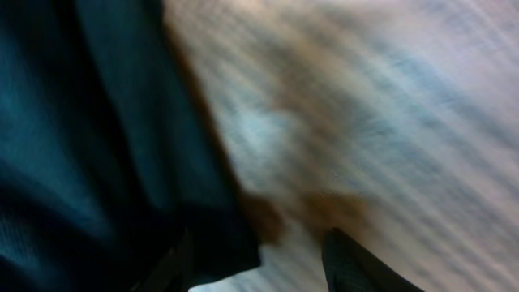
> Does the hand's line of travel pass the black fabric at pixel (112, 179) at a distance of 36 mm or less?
no
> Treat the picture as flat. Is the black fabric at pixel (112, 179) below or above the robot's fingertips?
above
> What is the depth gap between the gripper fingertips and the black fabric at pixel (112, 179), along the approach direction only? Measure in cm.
1.0 cm
